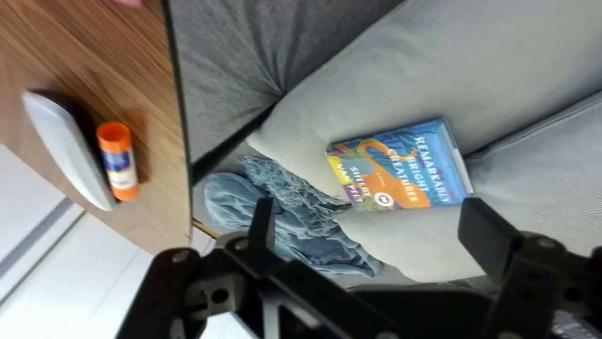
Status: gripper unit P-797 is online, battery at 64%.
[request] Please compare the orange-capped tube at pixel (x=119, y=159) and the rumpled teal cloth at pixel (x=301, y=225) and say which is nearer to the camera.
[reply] orange-capped tube
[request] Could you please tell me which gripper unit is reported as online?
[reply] Unit P-797
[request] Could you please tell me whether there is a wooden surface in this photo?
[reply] Yes, there is a brown wooden surface on the left side.
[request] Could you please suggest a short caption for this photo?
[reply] A colourful novel resting on a grey sofa
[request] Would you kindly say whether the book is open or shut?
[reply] The book is shut, with its cover showing.
